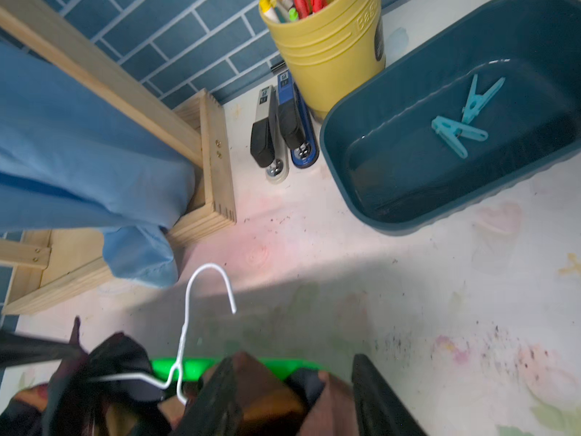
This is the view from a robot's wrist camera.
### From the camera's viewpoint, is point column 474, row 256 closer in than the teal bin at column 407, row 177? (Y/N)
Y

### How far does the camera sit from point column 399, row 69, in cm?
It's about 28.1 centimetres away.

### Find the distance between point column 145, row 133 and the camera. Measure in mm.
Roughly 346 millimetres from the viewpoint.

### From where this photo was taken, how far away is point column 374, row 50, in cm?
Estimated at 26.8 centimetres.

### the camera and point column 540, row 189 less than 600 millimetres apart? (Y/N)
Y

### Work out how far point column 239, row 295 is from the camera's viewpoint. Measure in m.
Depth: 0.341 metres.

